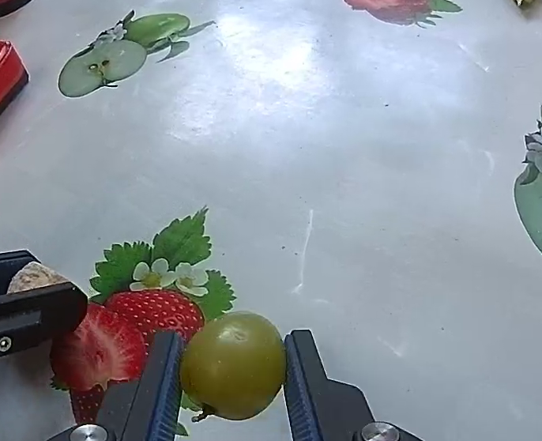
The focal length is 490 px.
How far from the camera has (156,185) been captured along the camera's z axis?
207mm

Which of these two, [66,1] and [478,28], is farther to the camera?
[66,1]

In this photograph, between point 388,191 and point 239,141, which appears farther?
point 239,141

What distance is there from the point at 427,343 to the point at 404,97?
0.12 m

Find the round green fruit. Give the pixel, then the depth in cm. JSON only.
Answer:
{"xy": [233, 367], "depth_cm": 10.9}

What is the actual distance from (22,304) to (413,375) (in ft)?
0.42

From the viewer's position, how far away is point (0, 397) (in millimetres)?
154

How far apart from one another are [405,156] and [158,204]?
0.349ft

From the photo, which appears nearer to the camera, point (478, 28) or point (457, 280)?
point (457, 280)

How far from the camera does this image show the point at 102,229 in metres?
0.20

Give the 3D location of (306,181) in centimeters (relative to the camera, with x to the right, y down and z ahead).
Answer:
(1.4, -1.6, 19.8)

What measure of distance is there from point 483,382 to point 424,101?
0.438 feet

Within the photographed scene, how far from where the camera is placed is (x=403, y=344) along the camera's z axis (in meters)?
0.15

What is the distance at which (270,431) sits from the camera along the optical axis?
0.461ft

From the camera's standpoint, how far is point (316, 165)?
20.2 cm

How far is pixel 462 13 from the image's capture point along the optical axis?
0.27 m

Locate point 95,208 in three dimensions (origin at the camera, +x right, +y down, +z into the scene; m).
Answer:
(-0.077, -0.005, 0.204)

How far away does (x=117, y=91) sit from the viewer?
25.5 centimetres
